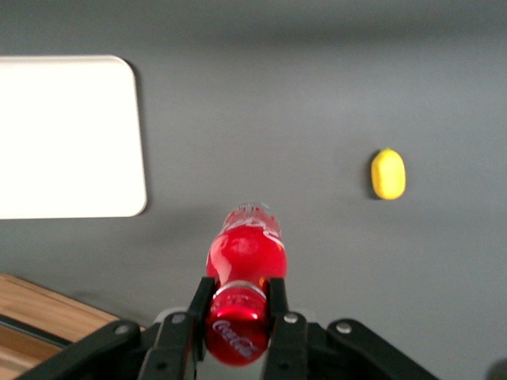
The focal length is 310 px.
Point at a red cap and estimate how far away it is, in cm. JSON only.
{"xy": [236, 336], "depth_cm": 11.6}
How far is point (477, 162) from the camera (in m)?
0.55
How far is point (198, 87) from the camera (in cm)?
50.5
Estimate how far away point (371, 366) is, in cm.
8.4
